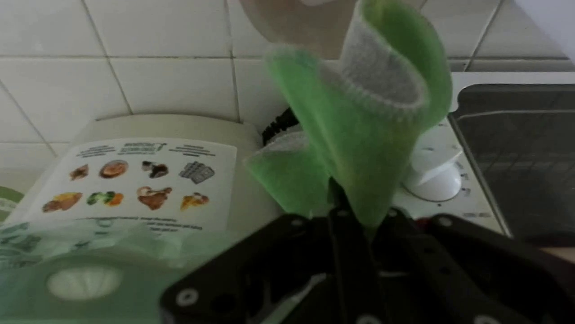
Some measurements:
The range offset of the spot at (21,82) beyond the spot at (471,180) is 0.113 meters.
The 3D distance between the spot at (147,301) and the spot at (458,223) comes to 0.175 meters.
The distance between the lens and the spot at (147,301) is 0.196 meters.
